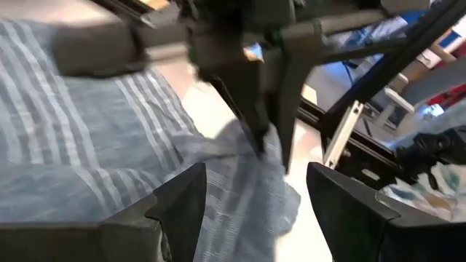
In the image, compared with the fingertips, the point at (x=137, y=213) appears lower.
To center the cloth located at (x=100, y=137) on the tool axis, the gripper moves 6.7 in to the left and 1.7 in down.
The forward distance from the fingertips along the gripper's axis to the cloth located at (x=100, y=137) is 6.4 in.
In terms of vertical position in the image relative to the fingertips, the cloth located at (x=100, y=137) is further up.
